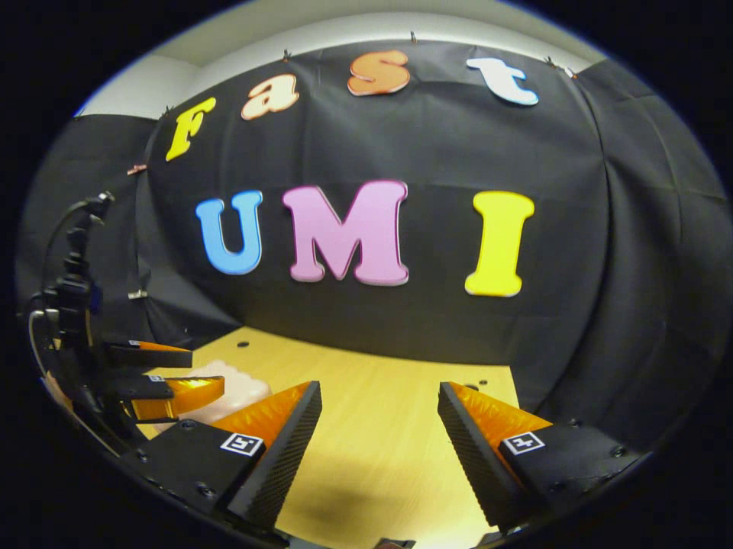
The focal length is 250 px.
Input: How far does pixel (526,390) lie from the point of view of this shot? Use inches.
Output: Somewhere near 26.4 inches.
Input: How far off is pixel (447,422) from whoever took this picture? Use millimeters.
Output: Approximately 118 millimeters.
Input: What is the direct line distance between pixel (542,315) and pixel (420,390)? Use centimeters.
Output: I get 44.7 centimeters.
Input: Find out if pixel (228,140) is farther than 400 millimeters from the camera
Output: Yes.
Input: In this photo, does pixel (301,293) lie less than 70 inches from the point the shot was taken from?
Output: Yes.
